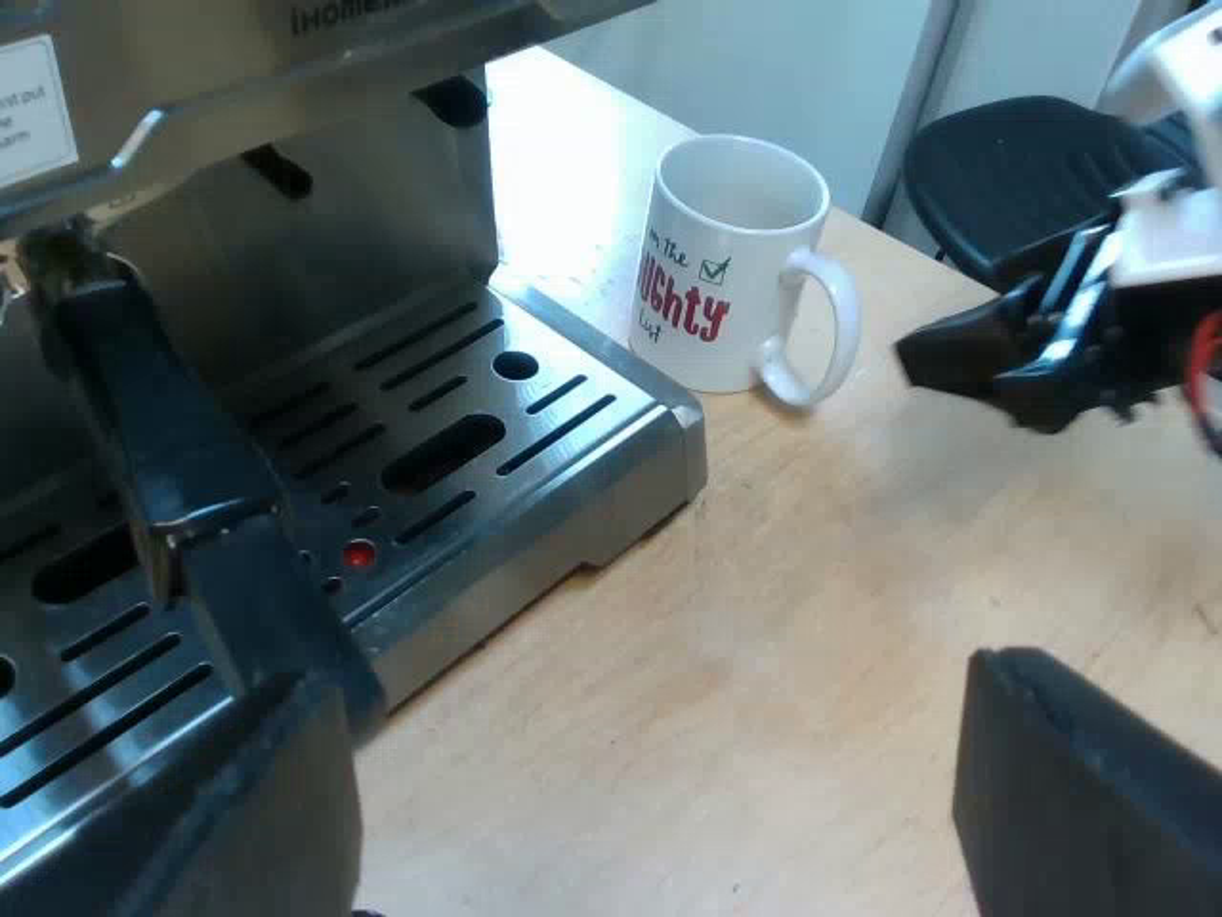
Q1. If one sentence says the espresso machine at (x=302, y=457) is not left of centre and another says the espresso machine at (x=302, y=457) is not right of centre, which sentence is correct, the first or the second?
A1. the second

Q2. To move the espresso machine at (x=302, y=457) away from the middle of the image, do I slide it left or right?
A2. left

